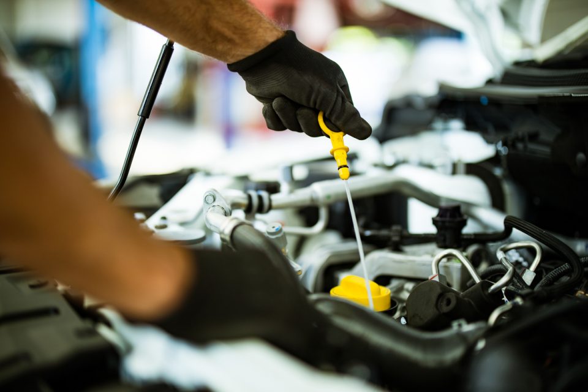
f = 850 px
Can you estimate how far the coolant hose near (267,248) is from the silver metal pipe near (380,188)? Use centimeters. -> The distance from the silver metal pipe near (380,188) to the coolant hose near (267,248) is 54.9 cm.
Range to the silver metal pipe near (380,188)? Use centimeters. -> By my estimate, the silver metal pipe near (380,188) is 142.5 cm from the camera.
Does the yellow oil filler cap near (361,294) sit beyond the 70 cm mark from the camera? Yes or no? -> Yes.
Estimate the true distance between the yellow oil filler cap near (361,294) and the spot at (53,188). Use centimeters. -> In the real scene, the yellow oil filler cap near (361,294) and the spot at (53,188) are separated by 44.0 cm, point to point.
